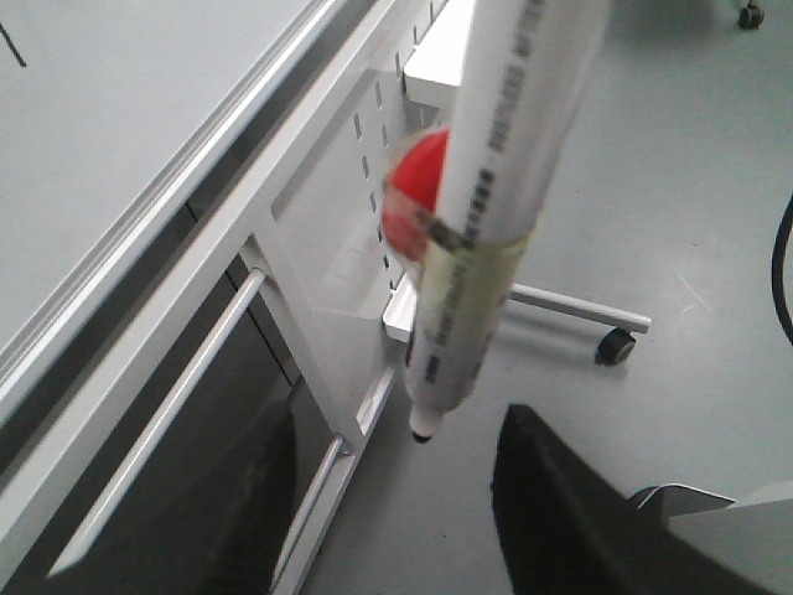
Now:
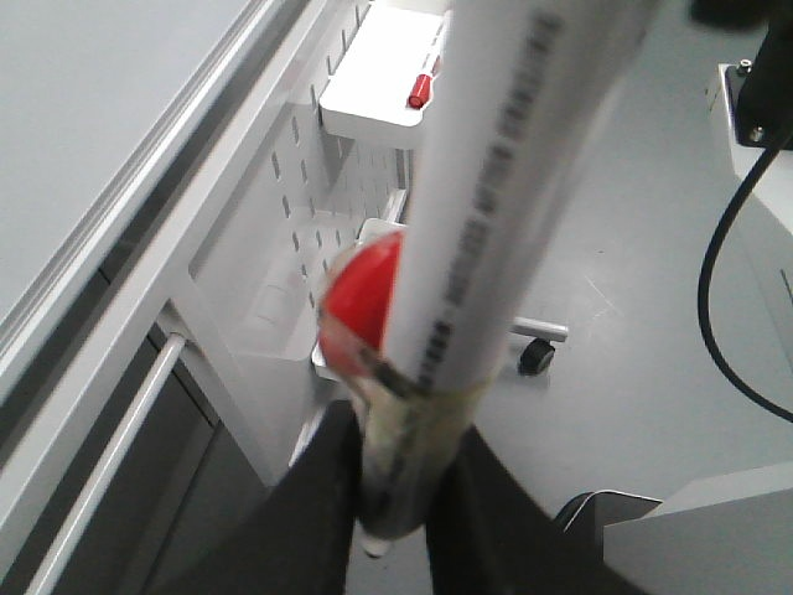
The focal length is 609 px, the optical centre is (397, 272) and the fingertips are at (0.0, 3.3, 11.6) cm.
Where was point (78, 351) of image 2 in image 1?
[169, 271]
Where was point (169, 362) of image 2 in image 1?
[250, 294]
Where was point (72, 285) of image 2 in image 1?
[169, 205]
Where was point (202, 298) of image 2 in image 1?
[283, 240]
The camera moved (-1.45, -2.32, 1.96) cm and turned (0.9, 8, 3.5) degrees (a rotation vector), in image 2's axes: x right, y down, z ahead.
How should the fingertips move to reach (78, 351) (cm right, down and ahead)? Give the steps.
Same point in image 1: (169, 271)
Lens distortion: small
Without the rotation = (169, 271) rotated by (-0.9, -8, -3.5) degrees = (67, 298)
Disparity in y = 298 - 351 = -53 px
Pixels from centre = 298 - 272 = 26 px
Depth = (focal length * move down - pixels from centre * move ahead) / disparity = (609 * (-2.32) - 26 * 1.96) / (-53) = (-1412.88 - 50.96) / (-53) = -1463.84 / (-53) = 27.6 cm
Right of the camera: about -14.3 cm
Down from the camera: about 3.5 cm
Offset = (right, down, depth) - fingertips = (-14.3, 3.5, 27.6) - (0.0, 3.3, 11.6) = (-14.3, 0.2, 16.0) cm
Would the fingertips close on that exact spot? no
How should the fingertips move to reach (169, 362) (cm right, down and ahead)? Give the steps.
Same point in image 1: (250, 294)
Lens distortion: small
Without the rotation = (250, 294) rotated by (-0.9, -8, -3.5) degrees = (158, 317)
Disparity in y = 317 - 362 = -45 px
Pixels from centre = 317 - 272 = 45 px
Depth = (focal length * move down - pixels from centre * move ahead) / disparity = (609 * (-2.32) - 45 * 1.96) / (-45) = (-1412.88 - 88.2) / (-45) = -1501.08 / (-45) = 33.4 cm
Right of the camera = (x - centre x) * depth / focal length = (169 - 397) * 33.4 / 609 = -12.5 cm
Down from the camera = (y - centre y) * depth / focal length = (362 - 272) * 33.4 / 609 = 4.9 cm
Offset = (right, down, depth) - fingertips = (-12.5, 4.9, 33.4) - (0.0, 3.3, 11.6) = (-12.5, 1.6, 21.8) cm
Would the fingertips close on that exact spot? no
